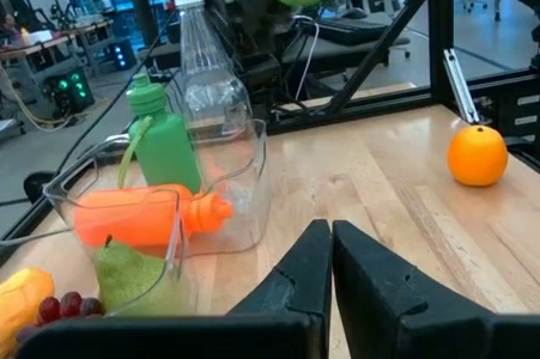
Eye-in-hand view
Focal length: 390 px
Edge to edge, the pull-tab lid at pixel (x=145, y=95) spans 44mm.
Measured from the camera, the pull-tab lid at pixel (x=145, y=95) is 472mm away.
Seen from the camera, the green bottle at pixel (x=164, y=151) lies at a depth of 491mm.
